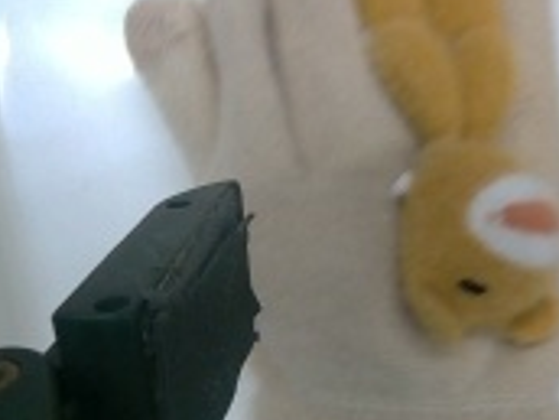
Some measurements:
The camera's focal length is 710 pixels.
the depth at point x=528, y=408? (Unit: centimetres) Maybe 14.9 centimetres.
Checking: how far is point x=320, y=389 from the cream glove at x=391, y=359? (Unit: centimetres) That's roughly 1.8 centimetres.
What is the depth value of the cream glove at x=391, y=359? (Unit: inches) The camera is 6.1 inches from the cream glove at x=391, y=359.
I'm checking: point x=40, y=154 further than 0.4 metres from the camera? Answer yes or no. No
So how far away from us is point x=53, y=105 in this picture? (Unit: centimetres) Maybe 20.3 centimetres.
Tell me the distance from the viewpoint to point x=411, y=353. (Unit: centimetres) That's 15.3 centimetres.
